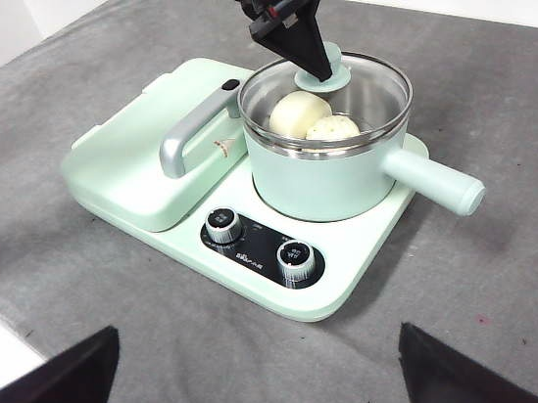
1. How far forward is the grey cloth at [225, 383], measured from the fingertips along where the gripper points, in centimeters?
Something like 21.9 cm.
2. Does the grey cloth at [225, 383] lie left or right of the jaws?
Left, that's it.
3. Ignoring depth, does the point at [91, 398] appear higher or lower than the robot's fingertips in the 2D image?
The point at [91, 398] is lower in the 2D image.
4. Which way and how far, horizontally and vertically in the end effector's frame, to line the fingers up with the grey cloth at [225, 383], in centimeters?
You'd move 3.0 cm left and 19.9 cm down.
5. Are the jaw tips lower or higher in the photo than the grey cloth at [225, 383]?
The jaw tips are higher in the photo.
